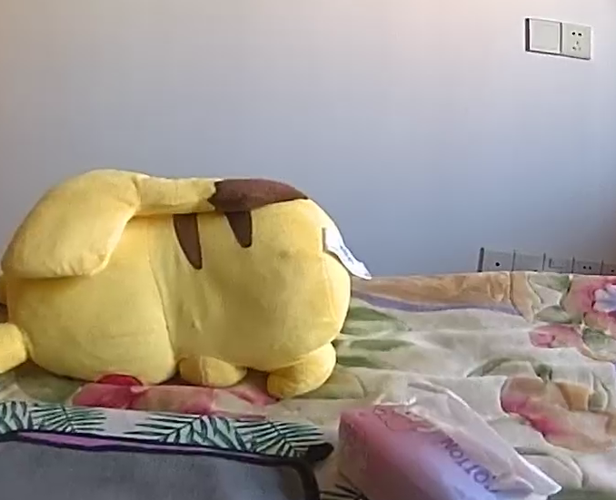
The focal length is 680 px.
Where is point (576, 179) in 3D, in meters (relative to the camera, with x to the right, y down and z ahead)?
(0.659, -0.193, 1.560)

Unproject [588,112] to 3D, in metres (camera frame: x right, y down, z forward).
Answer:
(0.680, -0.353, 1.514)

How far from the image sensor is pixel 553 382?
690mm

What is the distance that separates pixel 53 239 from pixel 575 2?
4.426 ft

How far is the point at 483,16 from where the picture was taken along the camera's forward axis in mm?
1481

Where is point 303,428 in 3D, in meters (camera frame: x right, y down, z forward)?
(-0.002, 0.153, 0.566)

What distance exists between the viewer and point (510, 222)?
1.608 m

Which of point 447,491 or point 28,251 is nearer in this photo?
point 447,491

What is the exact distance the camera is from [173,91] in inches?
62.42

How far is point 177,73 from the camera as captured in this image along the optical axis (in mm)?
1574

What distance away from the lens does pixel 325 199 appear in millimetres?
1639

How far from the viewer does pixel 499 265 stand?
1643 mm

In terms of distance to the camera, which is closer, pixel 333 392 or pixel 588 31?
pixel 333 392

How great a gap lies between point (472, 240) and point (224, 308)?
1.091m

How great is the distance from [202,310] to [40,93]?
1.200m

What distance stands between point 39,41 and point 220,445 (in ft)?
4.538

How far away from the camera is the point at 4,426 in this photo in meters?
0.543

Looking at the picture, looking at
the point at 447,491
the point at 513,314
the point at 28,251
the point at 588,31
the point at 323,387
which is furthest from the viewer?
the point at 588,31

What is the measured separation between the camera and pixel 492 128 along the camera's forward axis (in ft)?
5.092

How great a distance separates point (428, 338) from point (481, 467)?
37.4 cm

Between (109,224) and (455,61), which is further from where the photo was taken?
(455,61)

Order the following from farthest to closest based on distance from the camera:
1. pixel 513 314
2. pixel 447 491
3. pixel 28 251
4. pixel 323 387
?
pixel 513 314 > pixel 323 387 > pixel 28 251 > pixel 447 491

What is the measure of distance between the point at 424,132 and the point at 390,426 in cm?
119.2
